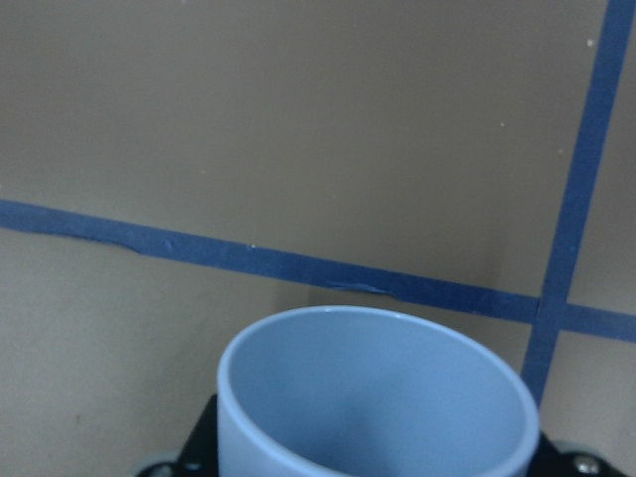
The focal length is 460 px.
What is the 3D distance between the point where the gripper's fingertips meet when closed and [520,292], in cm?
7.0

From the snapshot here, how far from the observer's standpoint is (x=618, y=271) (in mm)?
161

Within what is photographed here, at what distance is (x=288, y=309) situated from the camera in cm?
15.9

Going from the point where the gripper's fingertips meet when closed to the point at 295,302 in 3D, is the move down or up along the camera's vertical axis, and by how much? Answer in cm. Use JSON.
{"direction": "up", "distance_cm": 3.6}

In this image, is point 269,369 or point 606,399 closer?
point 269,369

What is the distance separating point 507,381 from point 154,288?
0.117 meters

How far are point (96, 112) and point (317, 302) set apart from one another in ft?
0.314

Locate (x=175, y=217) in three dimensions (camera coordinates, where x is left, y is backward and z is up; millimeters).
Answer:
(48, -154, 8)

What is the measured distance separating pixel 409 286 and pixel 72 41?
5.38 inches

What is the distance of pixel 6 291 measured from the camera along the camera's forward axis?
0.156 meters

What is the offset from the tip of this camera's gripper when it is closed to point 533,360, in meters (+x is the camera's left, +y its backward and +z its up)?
(-0.064, -0.004, 0.015)

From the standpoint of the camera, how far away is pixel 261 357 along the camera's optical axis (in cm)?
14.0

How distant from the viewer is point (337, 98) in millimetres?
151

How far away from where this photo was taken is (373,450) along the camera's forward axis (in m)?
0.153

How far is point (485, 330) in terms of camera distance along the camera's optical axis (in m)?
0.162

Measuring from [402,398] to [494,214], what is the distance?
6.9 centimetres

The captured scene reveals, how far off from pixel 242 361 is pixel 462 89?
0.111 m

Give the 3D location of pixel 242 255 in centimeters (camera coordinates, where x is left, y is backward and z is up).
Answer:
(2.6, -15.6, -0.5)

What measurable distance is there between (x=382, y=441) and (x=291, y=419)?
3.6 centimetres

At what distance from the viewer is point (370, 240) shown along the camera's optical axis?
157 millimetres

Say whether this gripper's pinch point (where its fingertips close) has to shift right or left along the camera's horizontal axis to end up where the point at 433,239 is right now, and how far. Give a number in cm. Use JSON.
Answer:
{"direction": "right", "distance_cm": 2.7}

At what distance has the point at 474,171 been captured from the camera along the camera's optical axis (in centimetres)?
15.5

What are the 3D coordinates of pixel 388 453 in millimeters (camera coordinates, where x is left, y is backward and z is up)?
(-23, -151, -70)
